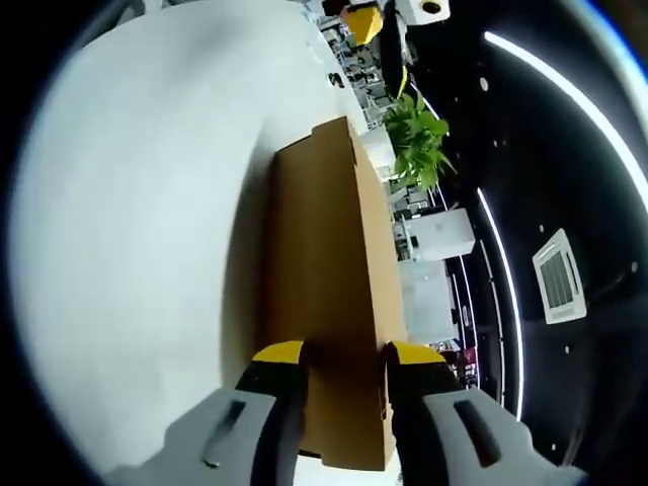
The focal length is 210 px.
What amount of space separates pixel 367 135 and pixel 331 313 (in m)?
0.73

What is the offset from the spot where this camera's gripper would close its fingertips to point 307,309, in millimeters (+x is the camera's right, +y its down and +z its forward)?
(-32, -17, 1)

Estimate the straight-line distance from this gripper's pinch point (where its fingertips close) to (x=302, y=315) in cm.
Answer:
3.7

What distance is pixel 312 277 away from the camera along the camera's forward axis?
13.6 centimetres

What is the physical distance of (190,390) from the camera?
0.09m

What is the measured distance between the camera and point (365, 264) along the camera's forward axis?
12.3 cm

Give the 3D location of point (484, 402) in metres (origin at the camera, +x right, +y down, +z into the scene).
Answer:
(0.052, 0.056, 0.048)

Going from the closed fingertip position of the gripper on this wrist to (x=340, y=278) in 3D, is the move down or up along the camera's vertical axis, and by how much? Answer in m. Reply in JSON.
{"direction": "up", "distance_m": 0.037}

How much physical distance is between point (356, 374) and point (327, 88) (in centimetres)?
78.2

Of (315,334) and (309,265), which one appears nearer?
(315,334)

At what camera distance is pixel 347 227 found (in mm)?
138

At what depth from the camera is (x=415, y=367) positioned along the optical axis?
0.267ft

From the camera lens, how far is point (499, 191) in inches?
112.03

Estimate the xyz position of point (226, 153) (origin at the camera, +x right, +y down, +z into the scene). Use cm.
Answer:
(-10.3, -8.7, 16.0)

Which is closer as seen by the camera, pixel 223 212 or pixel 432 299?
pixel 223 212

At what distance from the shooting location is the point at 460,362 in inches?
102.33

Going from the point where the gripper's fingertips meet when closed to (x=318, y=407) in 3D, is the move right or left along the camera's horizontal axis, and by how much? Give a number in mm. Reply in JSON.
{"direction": "left", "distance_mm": 24}

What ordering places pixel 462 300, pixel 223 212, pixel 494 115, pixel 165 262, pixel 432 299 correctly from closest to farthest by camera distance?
pixel 165 262
pixel 223 212
pixel 432 299
pixel 494 115
pixel 462 300

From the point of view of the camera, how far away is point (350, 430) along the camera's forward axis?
8.5cm

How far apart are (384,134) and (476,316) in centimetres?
540.6

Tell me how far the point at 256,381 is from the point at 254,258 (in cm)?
12.2

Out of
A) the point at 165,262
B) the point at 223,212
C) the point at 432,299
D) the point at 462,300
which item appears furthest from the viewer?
the point at 462,300

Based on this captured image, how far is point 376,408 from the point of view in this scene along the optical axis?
8.7cm

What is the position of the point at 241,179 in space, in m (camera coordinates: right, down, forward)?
(-0.092, -0.064, 0.176)

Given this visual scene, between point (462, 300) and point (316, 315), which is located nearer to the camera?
point (316, 315)

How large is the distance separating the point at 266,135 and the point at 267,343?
0.23 meters

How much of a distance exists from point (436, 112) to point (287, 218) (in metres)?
5.38
